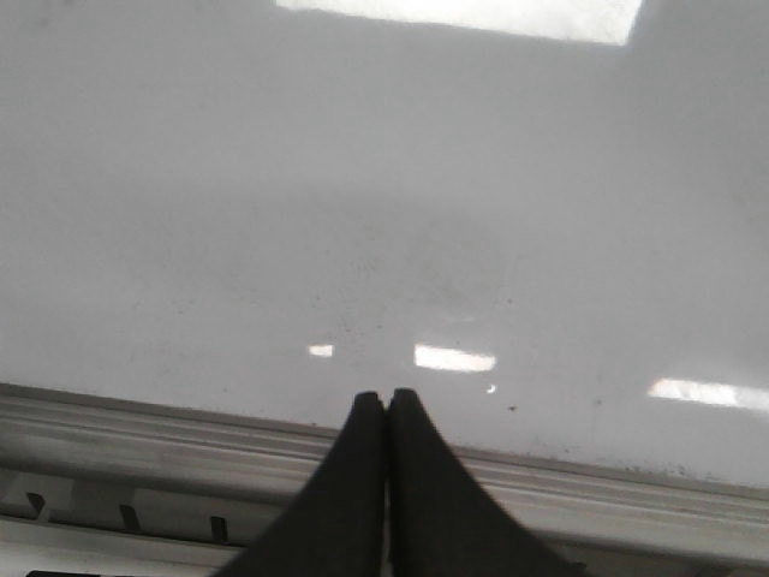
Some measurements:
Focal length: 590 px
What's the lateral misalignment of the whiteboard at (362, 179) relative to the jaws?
left by 0.7 centimeters
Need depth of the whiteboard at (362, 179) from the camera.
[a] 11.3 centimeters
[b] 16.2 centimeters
[b]
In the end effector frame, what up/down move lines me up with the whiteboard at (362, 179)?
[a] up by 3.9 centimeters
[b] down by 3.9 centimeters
[a]
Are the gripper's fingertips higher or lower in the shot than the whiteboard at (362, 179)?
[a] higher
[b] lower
[b]
